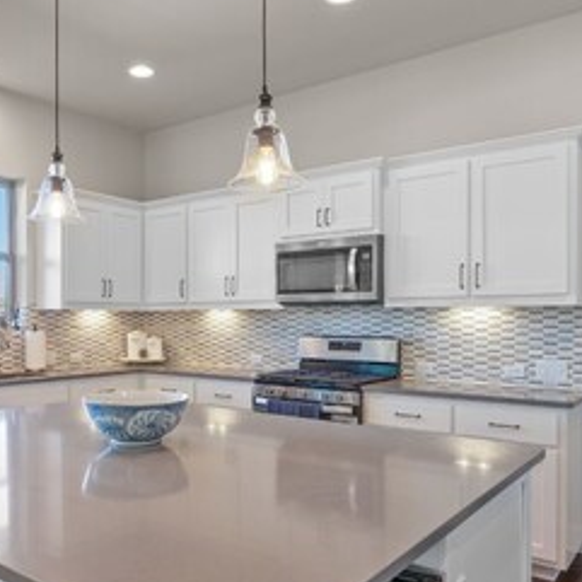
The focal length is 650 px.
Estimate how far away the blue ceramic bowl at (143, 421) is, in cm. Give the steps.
Opposite edges: (83, 403), (189, 403)
Real size ≈ 31.0 cm
Size in the image = 189 - 83 = 106 px
Depth = focal length · real size / size in the image = 650 · 31.0 / 106 = 190.1 cm
